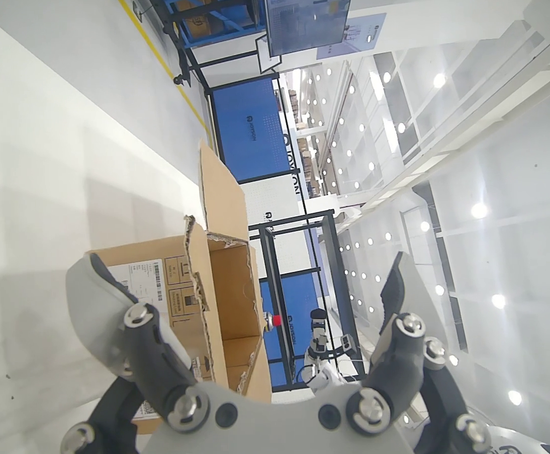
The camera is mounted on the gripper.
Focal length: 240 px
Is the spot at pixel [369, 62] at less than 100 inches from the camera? No
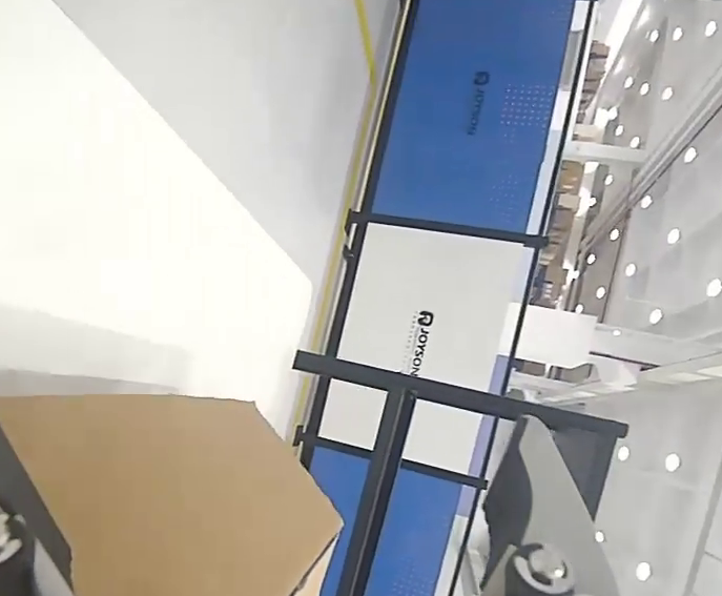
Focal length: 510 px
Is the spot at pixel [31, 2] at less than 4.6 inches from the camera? No
